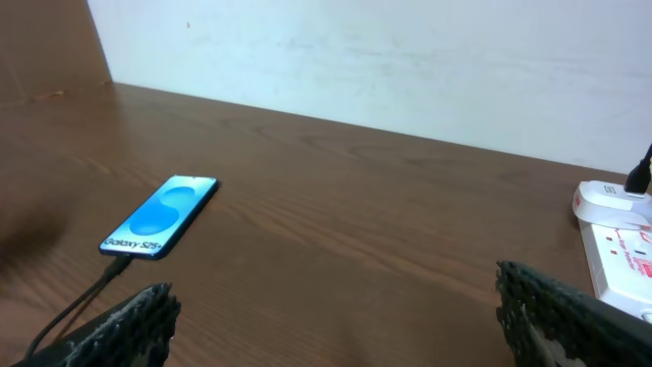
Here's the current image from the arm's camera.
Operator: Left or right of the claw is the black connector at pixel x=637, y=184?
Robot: right
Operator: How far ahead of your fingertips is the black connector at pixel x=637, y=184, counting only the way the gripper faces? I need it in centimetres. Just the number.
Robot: 24.6
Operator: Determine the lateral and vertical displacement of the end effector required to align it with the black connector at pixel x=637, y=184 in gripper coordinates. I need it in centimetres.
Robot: 33.1 to the right and 7.5 down
